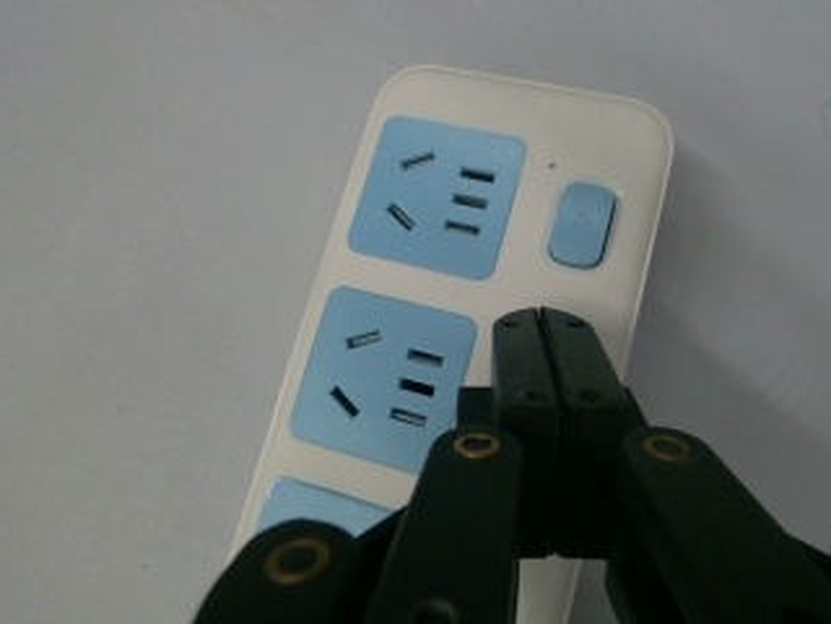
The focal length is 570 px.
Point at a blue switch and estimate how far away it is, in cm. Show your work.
Pixel: (582, 224)
Edge pixels: (572, 267), (592, 186)
Size in pixels = sqrt((592 - 572)^2 + (267 - 186)^2) = 83 px
Physical size ≈ 1.8 cm
Distance = focal length * physical size / size in pixels = 570 * 1.8 / 83 = 12.4 cm
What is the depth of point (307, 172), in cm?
16.2
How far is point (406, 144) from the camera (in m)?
0.127
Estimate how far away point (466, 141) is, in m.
0.125
